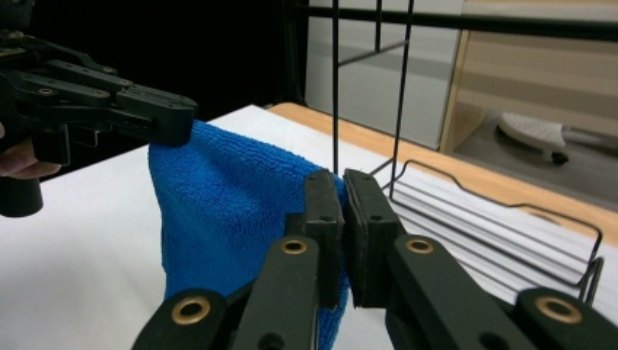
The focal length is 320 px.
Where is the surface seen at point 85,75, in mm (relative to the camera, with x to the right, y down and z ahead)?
(-130, -58, 183)

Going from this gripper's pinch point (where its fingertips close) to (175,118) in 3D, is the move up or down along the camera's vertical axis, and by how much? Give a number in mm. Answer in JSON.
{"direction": "up", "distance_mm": 37}

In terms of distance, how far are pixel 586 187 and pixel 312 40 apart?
1.42 meters

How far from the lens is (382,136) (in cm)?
58.9

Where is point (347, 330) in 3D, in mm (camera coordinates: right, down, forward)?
(33, 130, 263)

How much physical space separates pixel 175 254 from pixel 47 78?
11.8 cm

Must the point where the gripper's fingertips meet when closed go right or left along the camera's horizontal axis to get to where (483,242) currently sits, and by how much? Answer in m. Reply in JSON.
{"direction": "right", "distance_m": 0.177}

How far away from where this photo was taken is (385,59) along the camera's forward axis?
1.51 metres

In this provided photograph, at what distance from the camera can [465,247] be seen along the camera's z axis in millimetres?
331

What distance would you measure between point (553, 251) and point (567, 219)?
9.5 centimetres

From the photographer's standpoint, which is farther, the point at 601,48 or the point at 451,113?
the point at 451,113

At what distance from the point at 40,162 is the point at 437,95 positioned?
148.9cm

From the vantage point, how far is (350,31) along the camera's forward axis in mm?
1566

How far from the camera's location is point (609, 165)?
4.866 feet

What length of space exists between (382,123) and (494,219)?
1376 mm

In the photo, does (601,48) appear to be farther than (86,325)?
Yes

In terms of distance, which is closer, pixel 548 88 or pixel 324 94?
pixel 548 88

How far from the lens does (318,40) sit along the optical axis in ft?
5.23

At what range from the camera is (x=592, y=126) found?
1117mm

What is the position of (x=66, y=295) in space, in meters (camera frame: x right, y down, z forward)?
(-0.235, 0.117, 0.305)

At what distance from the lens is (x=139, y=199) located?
430mm

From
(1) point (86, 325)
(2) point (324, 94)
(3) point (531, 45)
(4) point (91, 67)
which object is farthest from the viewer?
(2) point (324, 94)

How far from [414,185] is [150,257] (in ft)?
1.08

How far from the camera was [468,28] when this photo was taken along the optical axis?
0.96 meters

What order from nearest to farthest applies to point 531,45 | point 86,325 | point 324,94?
1. point 86,325
2. point 531,45
3. point 324,94

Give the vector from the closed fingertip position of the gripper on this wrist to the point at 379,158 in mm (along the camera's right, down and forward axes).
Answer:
(100, -32, 373)

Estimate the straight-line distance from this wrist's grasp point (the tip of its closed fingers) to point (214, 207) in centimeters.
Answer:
7.8
